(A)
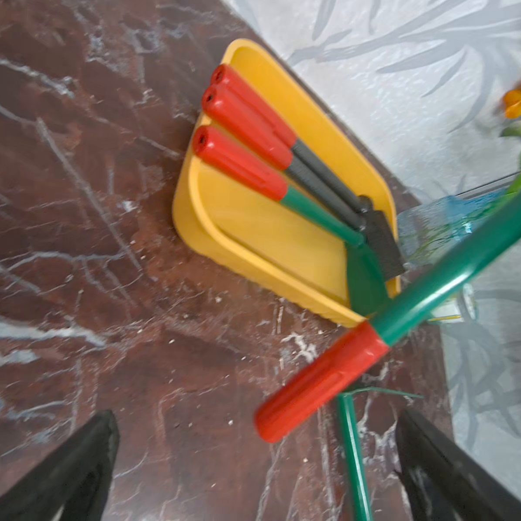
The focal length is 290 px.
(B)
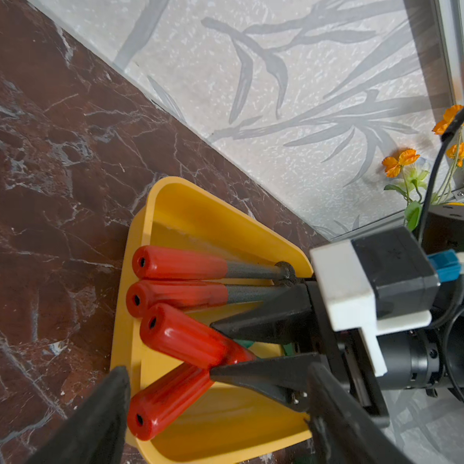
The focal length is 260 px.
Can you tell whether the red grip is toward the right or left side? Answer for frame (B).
Left
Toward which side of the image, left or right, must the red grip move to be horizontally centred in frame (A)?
Left
